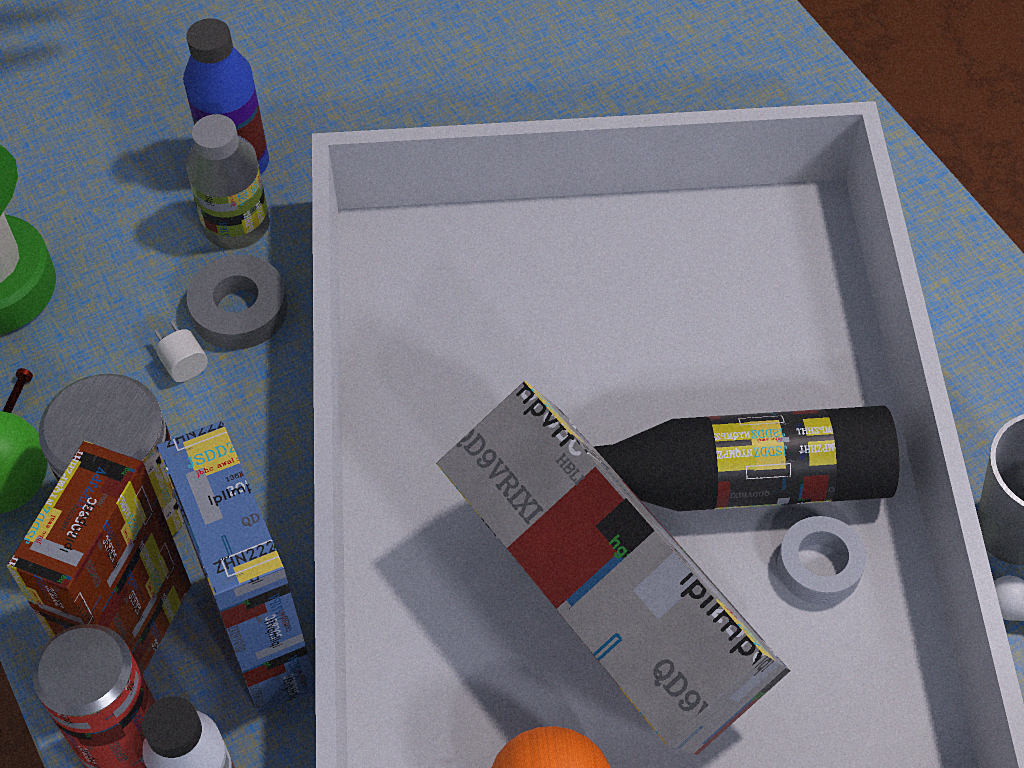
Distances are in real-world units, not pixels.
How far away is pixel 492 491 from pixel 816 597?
0.732 feet

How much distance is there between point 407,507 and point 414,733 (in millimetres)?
155

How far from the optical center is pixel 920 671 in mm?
1030

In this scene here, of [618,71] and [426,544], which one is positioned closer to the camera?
[426,544]

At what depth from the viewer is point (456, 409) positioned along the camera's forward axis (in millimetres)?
1133

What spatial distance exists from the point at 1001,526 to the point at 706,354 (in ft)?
0.770

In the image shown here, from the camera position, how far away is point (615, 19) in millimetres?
1331

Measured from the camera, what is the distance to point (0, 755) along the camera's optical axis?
77.65 inches

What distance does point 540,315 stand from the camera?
117.4cm

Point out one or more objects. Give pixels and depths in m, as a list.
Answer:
- box [103, 554]: 0.920 m

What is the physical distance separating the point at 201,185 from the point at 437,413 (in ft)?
0.751

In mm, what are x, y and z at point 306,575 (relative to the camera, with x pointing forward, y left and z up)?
(1071, 132, -123)

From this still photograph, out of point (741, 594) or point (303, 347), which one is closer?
point (741, 594)

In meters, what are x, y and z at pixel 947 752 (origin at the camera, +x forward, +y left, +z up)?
(1.002, -0.262, -0.222)

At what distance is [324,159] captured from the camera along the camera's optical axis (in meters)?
1.158

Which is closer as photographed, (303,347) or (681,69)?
(303,347)

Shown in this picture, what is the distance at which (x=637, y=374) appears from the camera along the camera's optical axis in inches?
45.17

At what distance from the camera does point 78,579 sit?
2.949 feet
